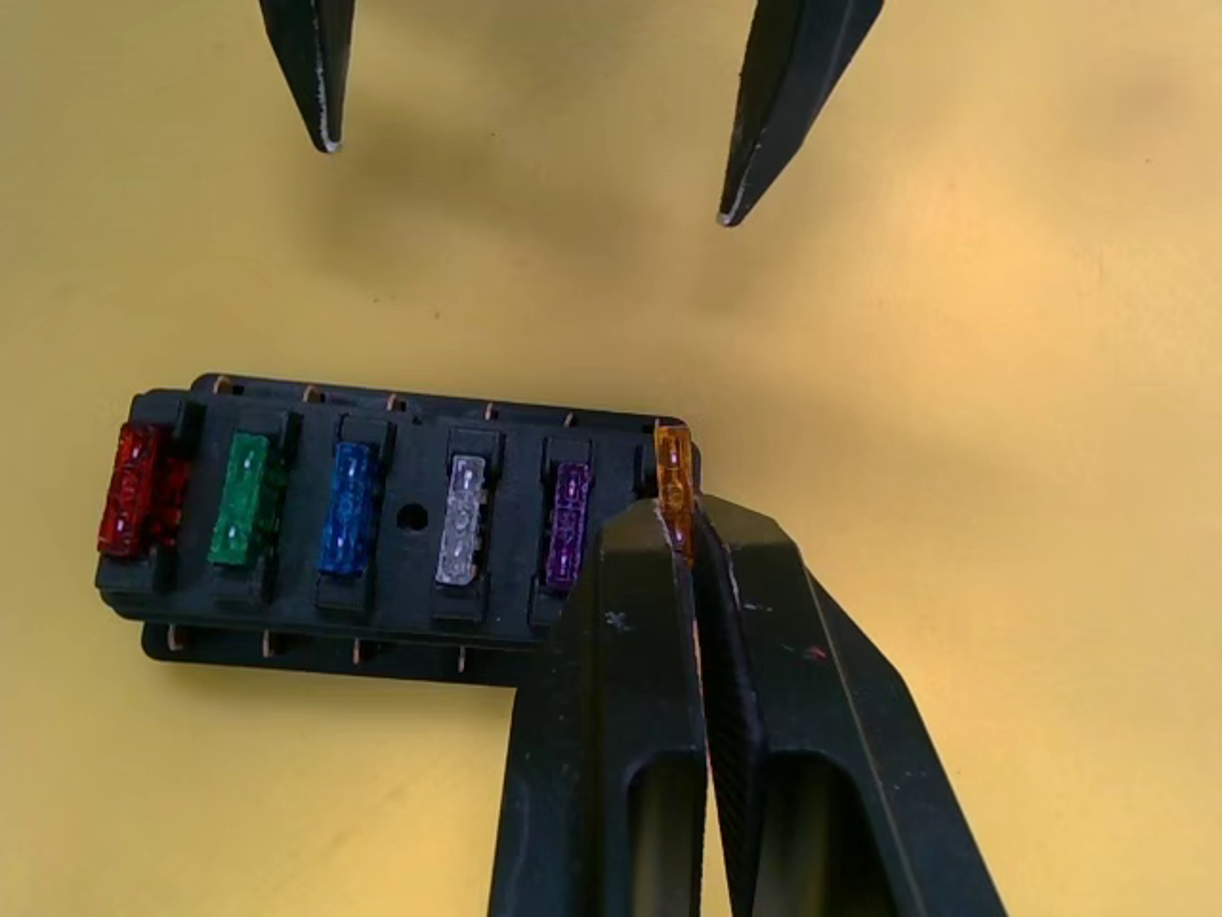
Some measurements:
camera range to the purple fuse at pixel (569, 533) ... 110 millimetres
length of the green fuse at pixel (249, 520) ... 18 millimetres
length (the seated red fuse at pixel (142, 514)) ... 18 millimetres
